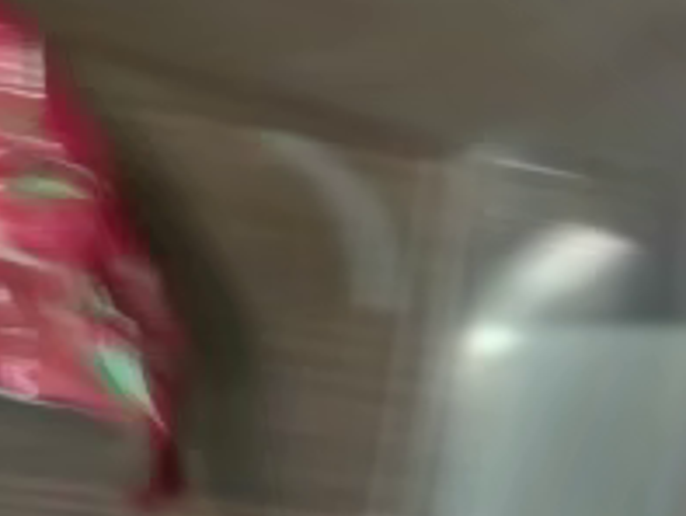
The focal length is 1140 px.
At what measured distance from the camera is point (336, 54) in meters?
0.204

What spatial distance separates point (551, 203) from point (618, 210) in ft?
0.042

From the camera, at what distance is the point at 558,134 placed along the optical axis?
0.215m

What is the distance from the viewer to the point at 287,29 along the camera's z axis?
0.200 m

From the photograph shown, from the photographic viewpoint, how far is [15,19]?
0.624ft

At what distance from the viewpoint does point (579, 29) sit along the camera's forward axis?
200mm

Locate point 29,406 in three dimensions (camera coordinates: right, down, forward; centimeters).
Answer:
(-5.4, 2.5, 18.9)

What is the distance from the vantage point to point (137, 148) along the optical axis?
0.648 ft

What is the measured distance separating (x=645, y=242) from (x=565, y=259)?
0.057ft

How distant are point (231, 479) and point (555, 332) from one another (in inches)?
2.55

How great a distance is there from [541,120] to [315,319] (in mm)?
56

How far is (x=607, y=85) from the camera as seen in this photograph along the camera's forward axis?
0.215 m

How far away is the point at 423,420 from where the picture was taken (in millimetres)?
203

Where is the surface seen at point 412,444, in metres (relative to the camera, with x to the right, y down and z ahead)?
(0.012, 0.033, 0.202)

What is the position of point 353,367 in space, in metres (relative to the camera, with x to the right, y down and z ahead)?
(0.002, 0.020, 0.201)

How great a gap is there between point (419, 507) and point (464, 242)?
0.159ft

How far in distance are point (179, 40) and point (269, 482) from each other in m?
0.078

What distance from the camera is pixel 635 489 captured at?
209mm
